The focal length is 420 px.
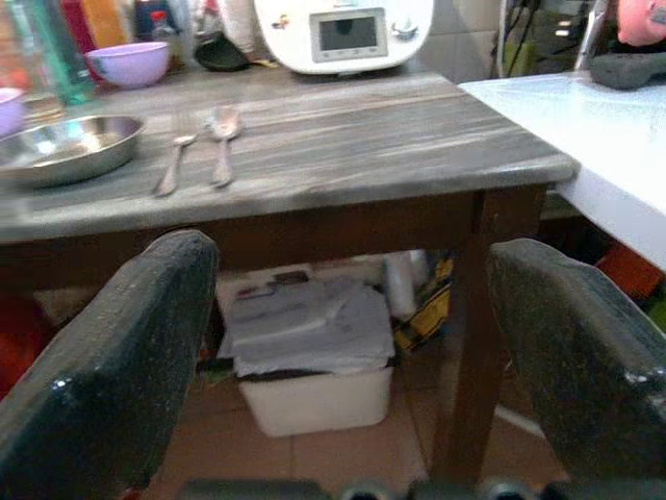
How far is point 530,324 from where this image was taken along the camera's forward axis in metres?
0.08

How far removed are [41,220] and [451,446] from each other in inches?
23.56

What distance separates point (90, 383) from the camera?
0.06m

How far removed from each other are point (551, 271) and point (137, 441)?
0.250 ft

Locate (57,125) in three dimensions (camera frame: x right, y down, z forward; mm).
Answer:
(-310, -136, 473)

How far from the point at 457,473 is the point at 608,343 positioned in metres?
0.73

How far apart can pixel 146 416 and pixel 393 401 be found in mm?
1019

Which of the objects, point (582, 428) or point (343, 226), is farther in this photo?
point (343, 226)

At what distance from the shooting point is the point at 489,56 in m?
0.99

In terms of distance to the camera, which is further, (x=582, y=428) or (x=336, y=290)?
(x=336, y=290)

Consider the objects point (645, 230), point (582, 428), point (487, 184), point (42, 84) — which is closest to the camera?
point (582, 428)

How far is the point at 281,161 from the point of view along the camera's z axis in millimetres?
414

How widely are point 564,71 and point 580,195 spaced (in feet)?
1.45

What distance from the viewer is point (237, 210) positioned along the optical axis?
1.179 ft

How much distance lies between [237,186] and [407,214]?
154 millimetres

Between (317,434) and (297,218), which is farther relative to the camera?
(317,434)

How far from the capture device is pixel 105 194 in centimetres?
38.2

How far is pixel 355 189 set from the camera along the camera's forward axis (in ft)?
1.18

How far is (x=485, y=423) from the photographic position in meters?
0.59

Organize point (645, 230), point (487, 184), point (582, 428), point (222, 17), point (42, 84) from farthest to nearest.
point (222, 17), point (42, 84), point (487, 184), point (645, 230), point (582, 428)

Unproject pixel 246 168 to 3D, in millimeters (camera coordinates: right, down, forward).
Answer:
(-84, -75, 408)

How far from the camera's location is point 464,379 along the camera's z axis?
541mm

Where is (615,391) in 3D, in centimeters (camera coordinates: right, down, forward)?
(4.1, 2.1, 6.1)
